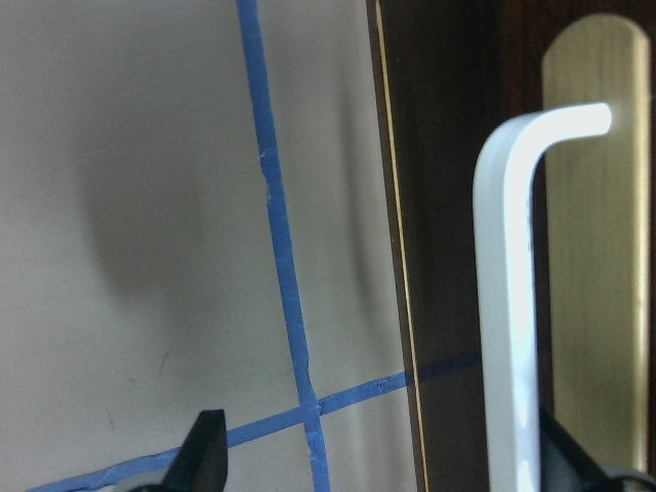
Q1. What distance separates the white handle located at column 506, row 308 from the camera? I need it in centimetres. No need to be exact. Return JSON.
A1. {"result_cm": 13}

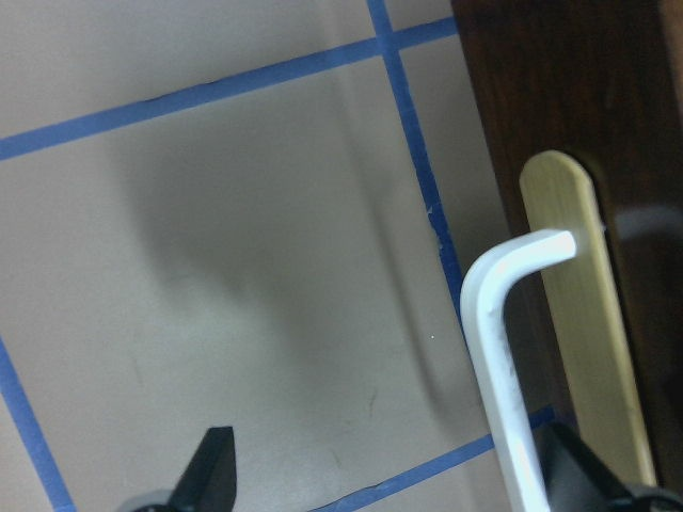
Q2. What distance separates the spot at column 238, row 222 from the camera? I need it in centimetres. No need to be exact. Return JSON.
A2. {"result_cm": 26}

